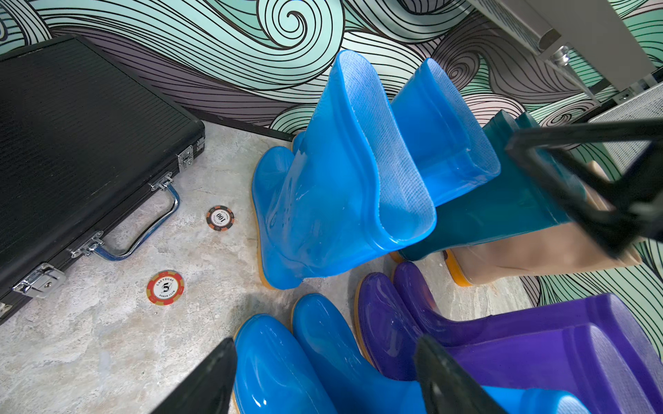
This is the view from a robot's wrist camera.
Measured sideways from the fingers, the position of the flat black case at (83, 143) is 28.5 cm left.
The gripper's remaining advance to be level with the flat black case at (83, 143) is 21.4 cm.
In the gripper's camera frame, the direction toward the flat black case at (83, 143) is up.
